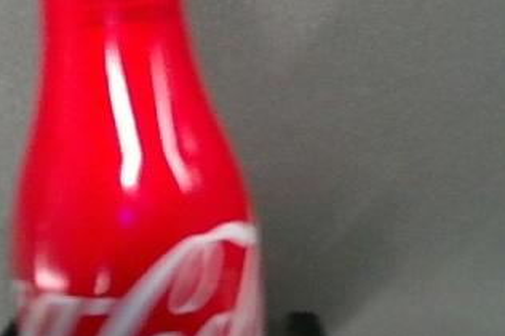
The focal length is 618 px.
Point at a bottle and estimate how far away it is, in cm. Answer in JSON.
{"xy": [136, 224], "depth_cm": 10.4}
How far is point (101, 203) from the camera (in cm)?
10.4
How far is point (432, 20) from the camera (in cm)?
15.7
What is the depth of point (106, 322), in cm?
10.4
